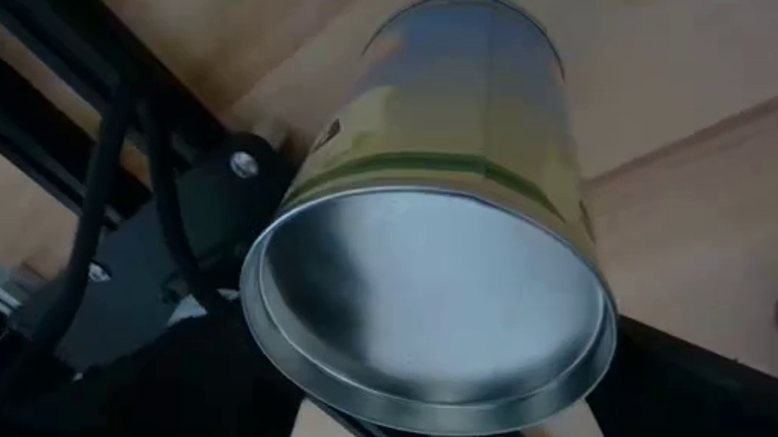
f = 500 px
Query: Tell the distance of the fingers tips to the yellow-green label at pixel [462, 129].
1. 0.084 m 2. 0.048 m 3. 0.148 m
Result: 2
